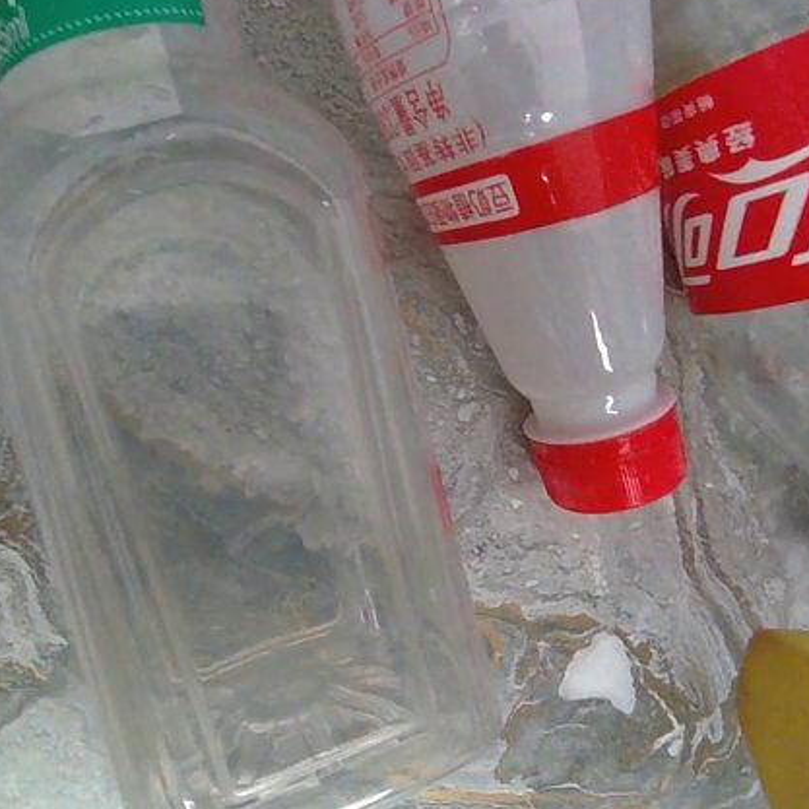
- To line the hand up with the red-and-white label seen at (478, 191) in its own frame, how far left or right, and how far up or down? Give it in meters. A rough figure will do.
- Right: 0.02m and up: 0.05m.
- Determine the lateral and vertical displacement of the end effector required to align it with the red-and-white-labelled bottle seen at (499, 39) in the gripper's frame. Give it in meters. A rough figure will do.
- Right: 0.02m and up: 0.07m.
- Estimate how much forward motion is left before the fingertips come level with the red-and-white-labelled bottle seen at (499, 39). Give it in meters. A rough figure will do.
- About 0.06m.
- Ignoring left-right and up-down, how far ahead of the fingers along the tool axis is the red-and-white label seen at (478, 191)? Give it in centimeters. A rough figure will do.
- About 7cm.
